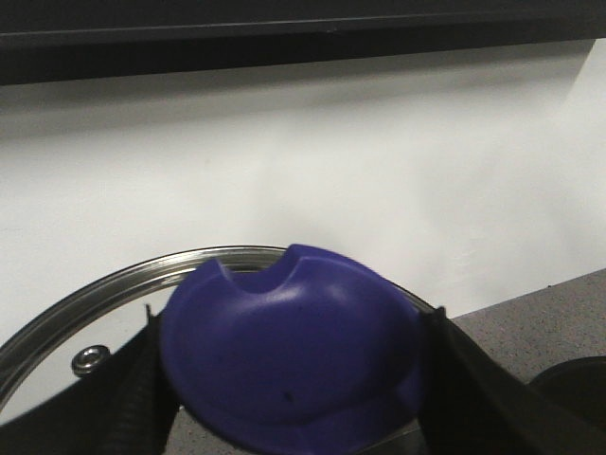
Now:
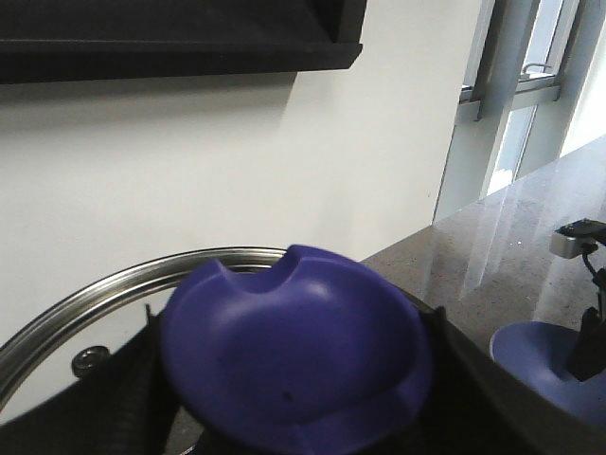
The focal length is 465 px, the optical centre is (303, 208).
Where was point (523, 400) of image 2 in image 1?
on the gripper
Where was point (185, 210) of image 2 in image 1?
[458, 184]
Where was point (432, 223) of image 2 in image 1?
out of view
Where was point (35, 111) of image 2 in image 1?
[357, 85]
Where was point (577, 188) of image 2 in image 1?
out of view
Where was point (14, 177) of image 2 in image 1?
[334, 143]
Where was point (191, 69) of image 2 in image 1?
[508, 39]
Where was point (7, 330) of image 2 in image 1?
hidden
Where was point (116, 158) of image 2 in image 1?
[410, 130]
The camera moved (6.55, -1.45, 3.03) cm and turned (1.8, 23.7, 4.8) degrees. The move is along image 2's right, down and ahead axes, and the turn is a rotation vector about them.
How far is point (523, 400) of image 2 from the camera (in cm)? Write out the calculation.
Match in image 1: it moves with the camera, so can't triangulate
Depth ≈ 8.3 cm
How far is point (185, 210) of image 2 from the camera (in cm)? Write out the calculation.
Match in image 1: (458, 184)
Lens distortion: small
Without the rotation = (458, 184) rotated by (-1.8, -23.7, -4.8) degrees = (258, 195)
Shift in x = 258 - 185 = 73 px
Pixels from centre = 258 - 303 = -45 px
Depth = (focal length * move right - pixels from centre * move ahead) / shift = (465 * 6.55 - (-45) * 3.03) / 73 = (3045.75 - (-136.35)) / 73 = 3182.1 / 73 = 43.6 cm
